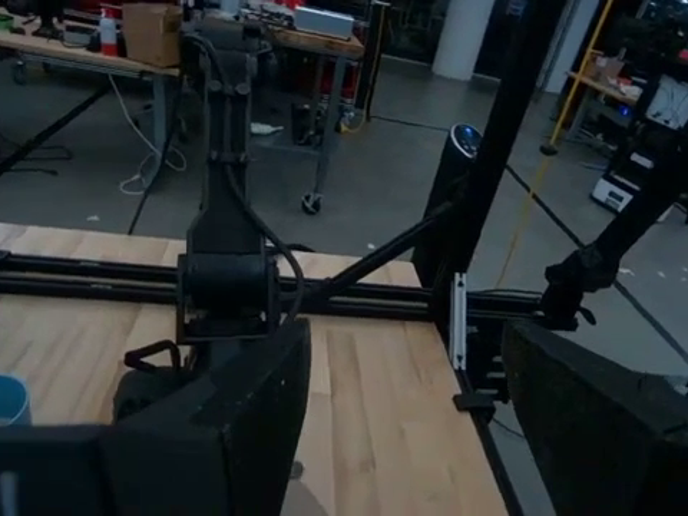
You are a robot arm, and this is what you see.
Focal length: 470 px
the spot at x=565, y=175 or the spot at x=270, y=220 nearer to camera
The spot at x=270, y=220
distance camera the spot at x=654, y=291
2.87 m
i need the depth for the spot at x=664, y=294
2.86 m
